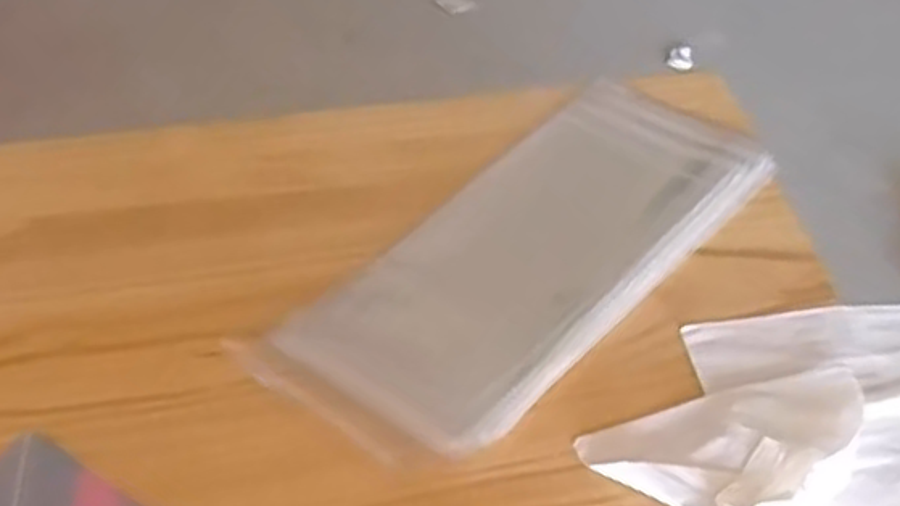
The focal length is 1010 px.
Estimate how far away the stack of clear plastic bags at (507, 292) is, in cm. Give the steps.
Edge pixels: (334, 422), (724, 126)
Actual size ≈ 31.9 cm
Apparent size = √((724 − 334)² + (422 − 126)²) = 490 px
Distance from the camera = focal length × actual size / apparent size = 1010 × 31.9 / 490 = 65.8 cm
